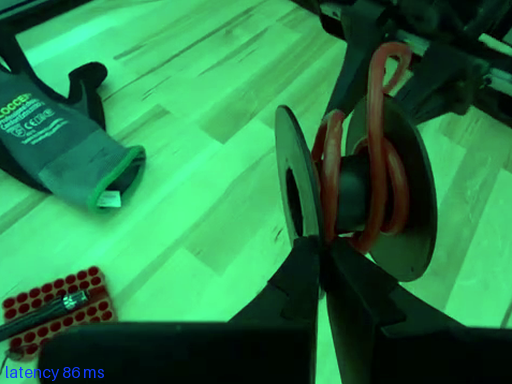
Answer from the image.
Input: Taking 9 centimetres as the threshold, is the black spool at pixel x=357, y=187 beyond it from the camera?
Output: Yes.
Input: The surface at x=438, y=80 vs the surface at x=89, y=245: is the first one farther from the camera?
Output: No.
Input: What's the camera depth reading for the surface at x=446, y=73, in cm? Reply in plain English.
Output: Somewhere near 18.8 centimetres.
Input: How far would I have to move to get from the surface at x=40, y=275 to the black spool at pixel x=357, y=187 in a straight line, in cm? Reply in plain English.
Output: Somewhere around 26.6 centimetres.
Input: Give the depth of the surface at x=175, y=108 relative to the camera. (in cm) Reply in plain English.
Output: 38.3 centimetres or so.
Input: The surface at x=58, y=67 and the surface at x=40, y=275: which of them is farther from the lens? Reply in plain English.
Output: The farther one is the surface at x=58, y=67.
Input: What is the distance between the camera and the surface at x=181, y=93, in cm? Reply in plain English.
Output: It's 39.4 centimetres away.
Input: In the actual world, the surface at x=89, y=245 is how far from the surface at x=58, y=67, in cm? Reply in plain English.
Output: It comes to 22.2 centimetres.
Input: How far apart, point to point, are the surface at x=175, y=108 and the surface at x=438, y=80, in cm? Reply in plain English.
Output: ~27.1 centimetres
